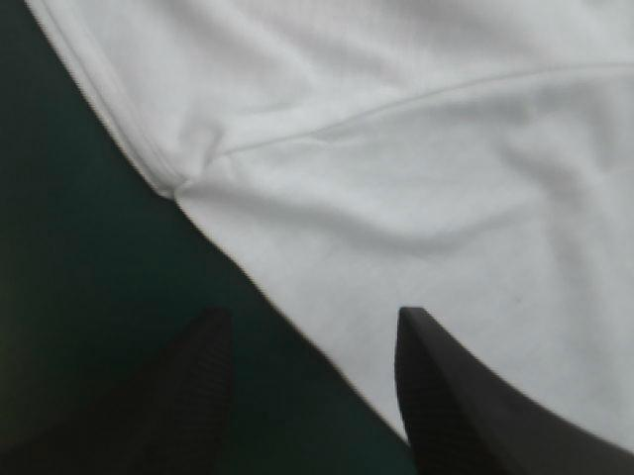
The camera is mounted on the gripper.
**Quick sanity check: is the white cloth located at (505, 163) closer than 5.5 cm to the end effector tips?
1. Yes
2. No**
2

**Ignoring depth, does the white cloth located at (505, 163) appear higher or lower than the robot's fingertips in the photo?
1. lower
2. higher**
2

